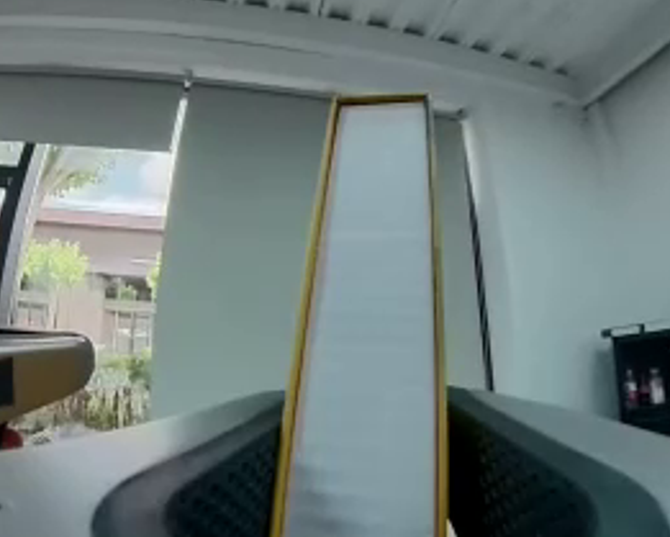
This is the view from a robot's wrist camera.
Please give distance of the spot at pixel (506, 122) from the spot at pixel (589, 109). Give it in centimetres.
It comes to 86.6 cm.

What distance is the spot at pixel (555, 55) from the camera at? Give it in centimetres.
Roughly 214.3 cm from the viewpoint.

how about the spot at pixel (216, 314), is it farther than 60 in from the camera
Yep

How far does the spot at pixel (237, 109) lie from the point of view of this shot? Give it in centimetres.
I'd say 205.4 cm.

